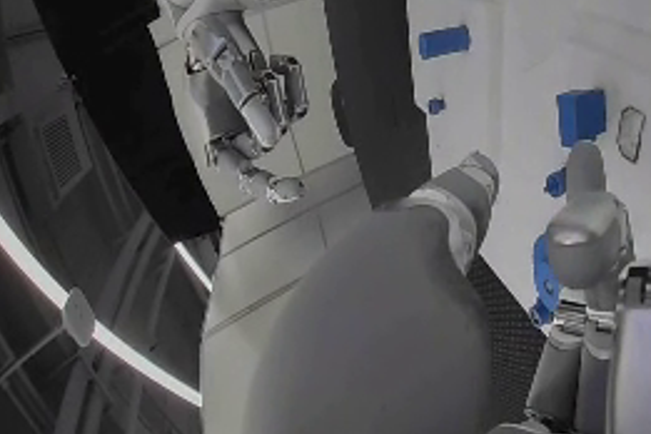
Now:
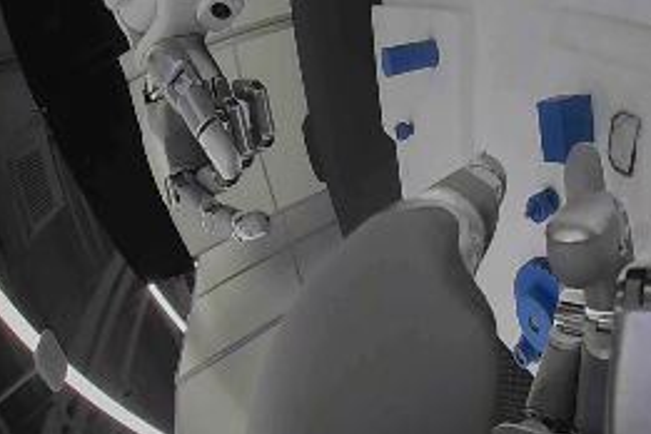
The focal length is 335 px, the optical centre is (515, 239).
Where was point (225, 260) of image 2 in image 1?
[252, 220]
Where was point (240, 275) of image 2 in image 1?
[266, 235]
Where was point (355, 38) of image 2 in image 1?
[388, 17]
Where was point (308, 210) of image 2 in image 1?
[333, 173]
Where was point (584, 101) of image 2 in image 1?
[598, 95]
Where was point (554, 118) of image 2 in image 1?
[571, 109]
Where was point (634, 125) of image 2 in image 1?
[640, 120]
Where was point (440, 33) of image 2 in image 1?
[471, 21]
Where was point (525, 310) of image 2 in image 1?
[541, 275]
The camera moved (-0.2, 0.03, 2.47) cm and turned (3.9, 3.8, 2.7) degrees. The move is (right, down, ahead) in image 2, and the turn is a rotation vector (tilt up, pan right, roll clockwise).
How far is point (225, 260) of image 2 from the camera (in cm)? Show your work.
Same point in image 1: (252, 220)
Lens distortion: too large to triangulate
Estimated depth ≈ 181.2 cm
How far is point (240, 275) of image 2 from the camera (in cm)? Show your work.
Same point in image 1: (266, 235)
Lens distortion: too large to triangulate
Estimated depth ≈ 188.2 cm
